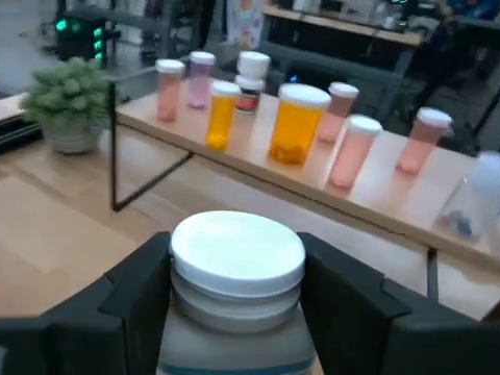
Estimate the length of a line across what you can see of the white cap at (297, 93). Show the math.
True span: about 4.6 cm
Endpoints: (279, 90), (330, 100)
Apparent span = sqrt((330 - 279)^2 + (100 - 90)^2) = 52 px
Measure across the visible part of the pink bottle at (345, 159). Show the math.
True span: about 6.5 cm
Endpoints: (332, 184), (367, 118)
Apparent span = sqrt((367 - 332)^2 + (184 - 118)^2) = 75 px
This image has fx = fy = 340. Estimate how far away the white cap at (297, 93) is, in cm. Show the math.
Depth = focal length * true span / apparent span = 340 * 4.6 / 52 = 30.1 cm
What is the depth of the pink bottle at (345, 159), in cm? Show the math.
Depth = focal length * true span / apparent span = 340 * 6.5 / 75 = 29.5 cm
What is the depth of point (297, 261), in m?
0.089
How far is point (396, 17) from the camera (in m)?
2.625
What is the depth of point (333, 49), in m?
2.894
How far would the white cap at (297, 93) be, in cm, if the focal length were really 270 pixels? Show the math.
Depth = focal length * true span / apparent span = 270 * 4.6 / 52 = 23.9 cm
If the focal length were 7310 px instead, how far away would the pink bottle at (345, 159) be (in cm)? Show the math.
Depth = focal length * true span / apparent span = 7310 * 6.5 / 75 = 633.5 cm
